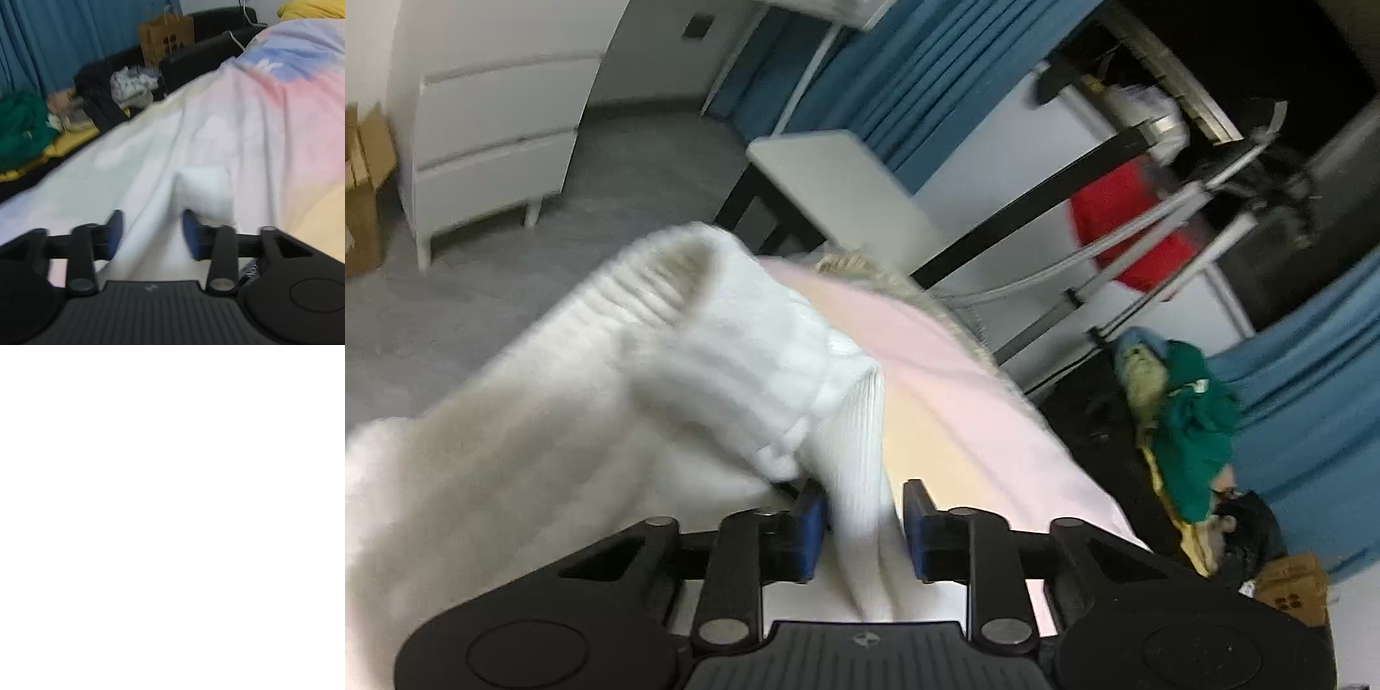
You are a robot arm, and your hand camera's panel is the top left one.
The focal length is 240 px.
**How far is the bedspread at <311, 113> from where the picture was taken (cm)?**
31.5

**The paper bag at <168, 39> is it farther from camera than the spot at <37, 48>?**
yep

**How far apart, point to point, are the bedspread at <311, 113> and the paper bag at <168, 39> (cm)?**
124.0

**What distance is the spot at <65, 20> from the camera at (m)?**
1.120

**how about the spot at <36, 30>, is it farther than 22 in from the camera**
yep

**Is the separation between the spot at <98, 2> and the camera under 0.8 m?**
nope

